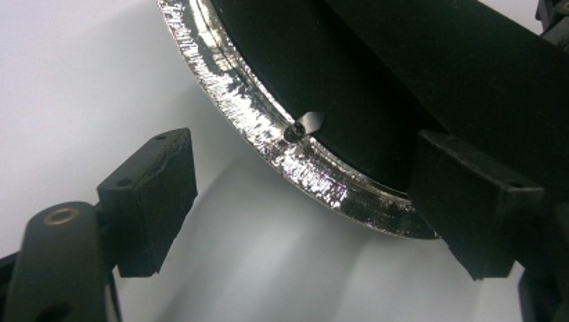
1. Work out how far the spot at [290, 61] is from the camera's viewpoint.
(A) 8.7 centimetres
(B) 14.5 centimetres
(A) 8.7 centimetres
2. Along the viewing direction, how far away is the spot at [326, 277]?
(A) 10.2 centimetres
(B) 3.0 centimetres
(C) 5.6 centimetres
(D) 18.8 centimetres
(A) 10.2 centimetres
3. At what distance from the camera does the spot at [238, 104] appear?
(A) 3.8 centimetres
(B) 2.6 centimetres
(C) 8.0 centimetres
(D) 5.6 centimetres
(C) 8.0 centimetres
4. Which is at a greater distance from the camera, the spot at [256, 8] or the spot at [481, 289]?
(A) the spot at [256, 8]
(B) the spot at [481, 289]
(B) the spot at [481, 289]
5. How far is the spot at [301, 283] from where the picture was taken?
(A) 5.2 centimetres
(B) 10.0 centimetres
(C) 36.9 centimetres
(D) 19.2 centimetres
(B) 10.0 centimetres
